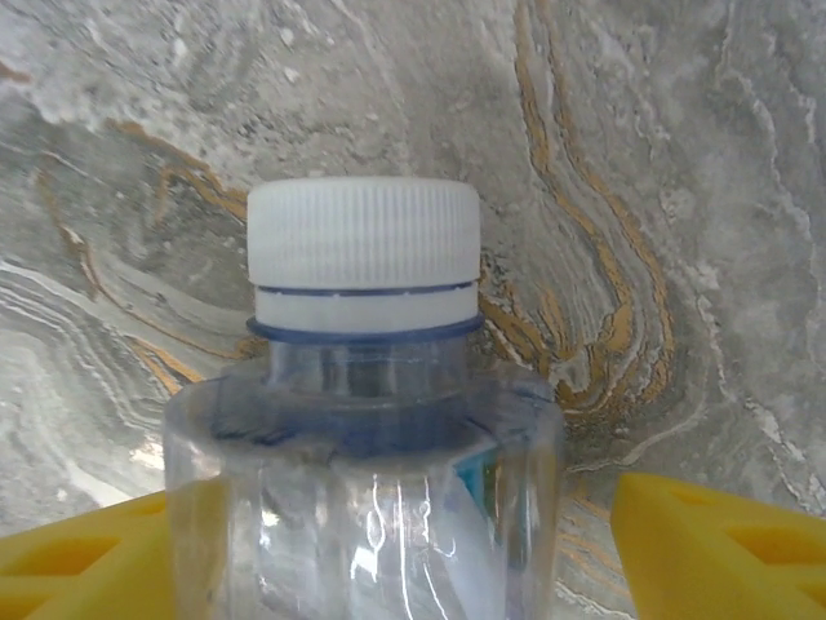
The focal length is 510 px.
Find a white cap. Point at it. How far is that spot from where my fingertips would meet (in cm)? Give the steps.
Where the fingertips would meet: at (420, 501), depth ~ 9.3 cm
White cap: at (368, 255), depth ~ 7.2 cm
Ahead = object depth - fingertip depth = 7.2 - 9.3 = -2.1 cm
Right of the fingertips ~ -0.8 cm
Down from the fingertips ~ -4.3 cm
Distance = sqrt(ahead**2 + right**2 + down**2) = sqrt((-2.1)**2 + (-0.8)**2 + (-4.3)**2) = 4.9 cm
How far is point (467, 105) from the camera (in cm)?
9.5
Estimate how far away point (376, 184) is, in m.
0.072
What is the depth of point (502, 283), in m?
0.100
